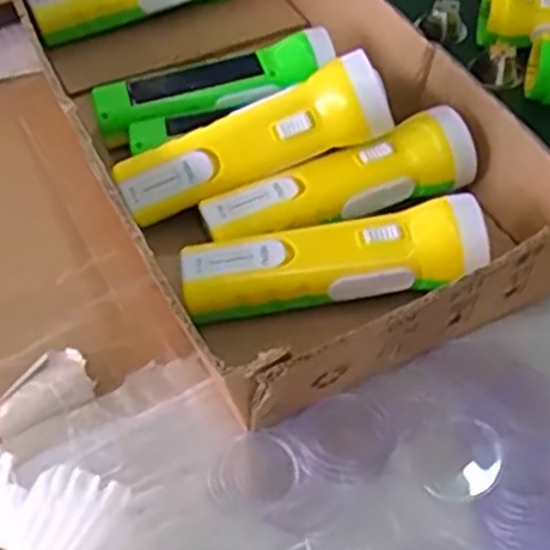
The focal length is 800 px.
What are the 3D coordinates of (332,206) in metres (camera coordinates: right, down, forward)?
(0.034, -0.040, 0.466)

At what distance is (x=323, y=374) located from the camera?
38.5 centimetres

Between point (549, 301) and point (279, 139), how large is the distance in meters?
0.18

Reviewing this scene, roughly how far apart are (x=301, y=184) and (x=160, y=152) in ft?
0.28

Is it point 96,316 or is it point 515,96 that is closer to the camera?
point 96,316

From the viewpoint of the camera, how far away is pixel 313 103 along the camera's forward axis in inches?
17.91

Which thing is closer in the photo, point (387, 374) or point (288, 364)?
point (288, 364)

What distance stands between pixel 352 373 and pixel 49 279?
193mm

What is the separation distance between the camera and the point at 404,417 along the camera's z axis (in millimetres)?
407

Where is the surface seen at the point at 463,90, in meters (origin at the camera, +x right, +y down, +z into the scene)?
(0.115, -0.113, 0.481)

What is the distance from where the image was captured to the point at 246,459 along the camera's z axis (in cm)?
40.2

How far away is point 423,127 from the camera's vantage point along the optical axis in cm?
47.6

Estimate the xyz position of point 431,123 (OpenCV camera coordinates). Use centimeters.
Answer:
(9.4, -9.1, 47.5)

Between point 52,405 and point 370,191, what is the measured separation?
0.690 ft

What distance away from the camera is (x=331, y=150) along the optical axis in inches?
18.61

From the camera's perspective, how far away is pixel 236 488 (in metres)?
0.39

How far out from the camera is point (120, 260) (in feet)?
1.60

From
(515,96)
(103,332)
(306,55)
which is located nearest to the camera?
(103,332)

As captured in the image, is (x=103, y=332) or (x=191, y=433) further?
(x=103, y=332)

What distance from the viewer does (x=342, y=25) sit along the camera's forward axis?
0.57 metres

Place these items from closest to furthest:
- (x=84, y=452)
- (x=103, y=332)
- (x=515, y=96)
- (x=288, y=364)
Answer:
(x=288, y=364), (x=84, y=452), (x=103, y=332), (x=515, y=96)

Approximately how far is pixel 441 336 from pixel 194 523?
0.16m

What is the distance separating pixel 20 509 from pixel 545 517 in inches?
9.73
